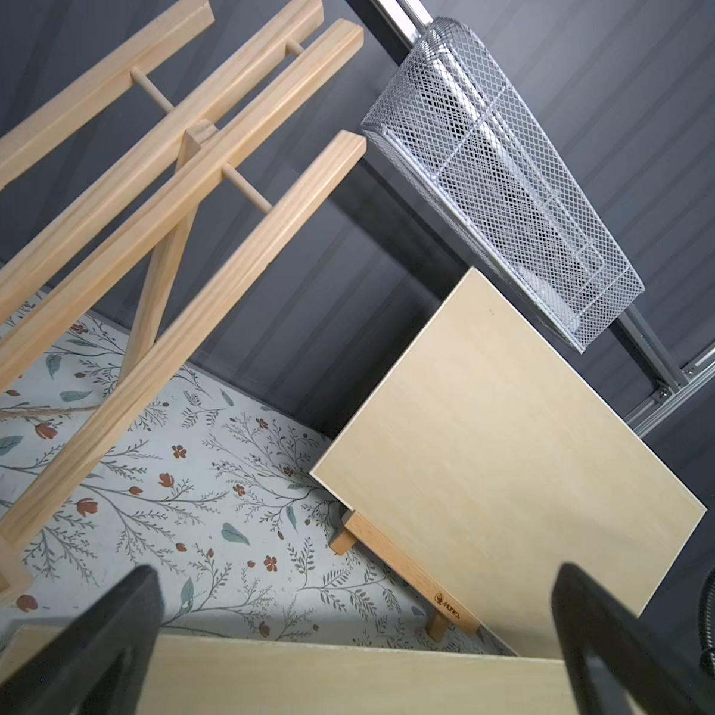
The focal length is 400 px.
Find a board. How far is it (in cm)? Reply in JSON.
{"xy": [487, 460], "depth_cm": 48.0}
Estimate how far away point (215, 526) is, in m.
0.385
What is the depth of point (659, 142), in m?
0.544
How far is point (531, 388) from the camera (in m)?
0.491
